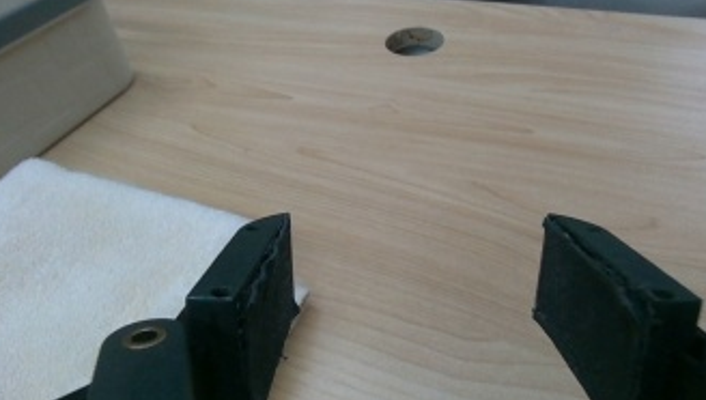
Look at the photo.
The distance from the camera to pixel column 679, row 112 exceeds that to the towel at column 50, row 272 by 3 inches.
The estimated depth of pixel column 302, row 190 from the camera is 11 inches.
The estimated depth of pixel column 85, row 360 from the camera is 7 inches.
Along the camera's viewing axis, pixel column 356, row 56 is 15 inches out.
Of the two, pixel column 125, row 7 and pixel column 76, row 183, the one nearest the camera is pixel column 76, row 183.
